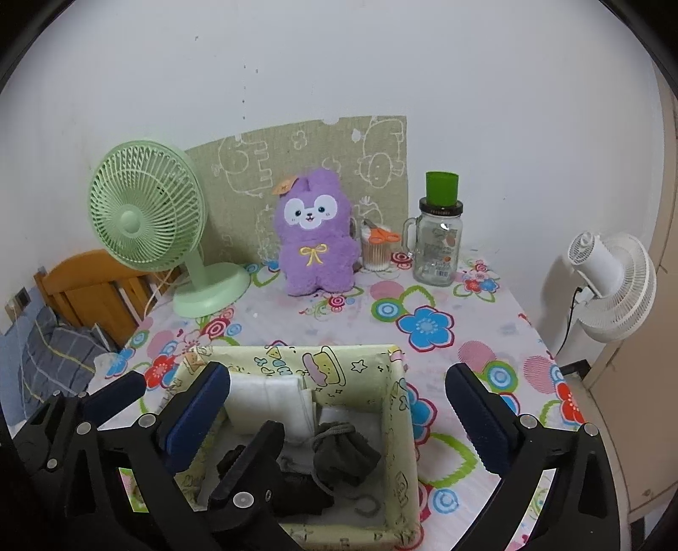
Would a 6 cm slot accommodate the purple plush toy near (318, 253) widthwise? no
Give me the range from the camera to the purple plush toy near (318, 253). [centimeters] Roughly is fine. 42 cm or so.
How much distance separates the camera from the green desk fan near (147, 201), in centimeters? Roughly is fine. 27 cm or so.
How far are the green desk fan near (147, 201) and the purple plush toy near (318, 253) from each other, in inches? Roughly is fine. They're about 11 in apart.
